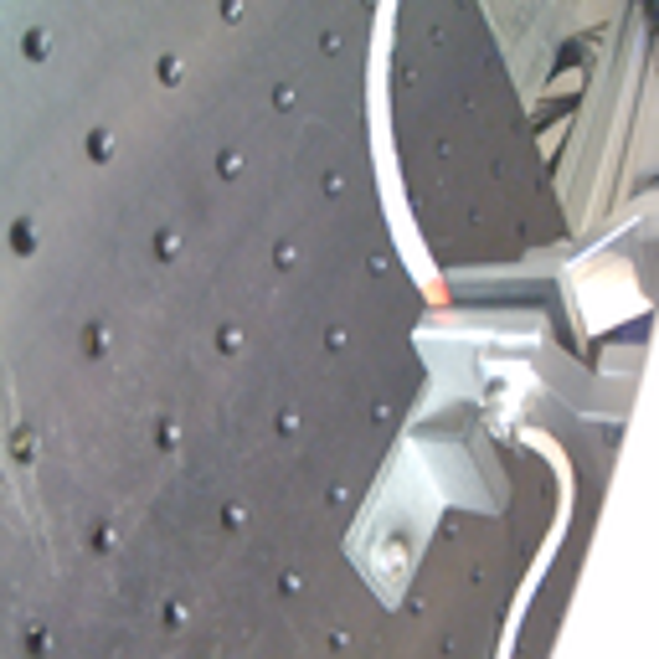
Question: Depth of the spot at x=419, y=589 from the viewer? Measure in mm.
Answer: 183 mm or so.

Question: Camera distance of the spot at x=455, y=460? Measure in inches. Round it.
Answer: That's 6 in.

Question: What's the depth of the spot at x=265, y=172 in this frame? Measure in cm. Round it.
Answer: That's 15 cm.

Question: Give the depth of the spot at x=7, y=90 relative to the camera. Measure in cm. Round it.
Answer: I'd say 11 cm.

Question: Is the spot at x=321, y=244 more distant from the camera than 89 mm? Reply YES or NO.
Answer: YES

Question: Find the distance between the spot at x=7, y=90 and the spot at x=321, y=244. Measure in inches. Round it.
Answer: Roughly 4 in.

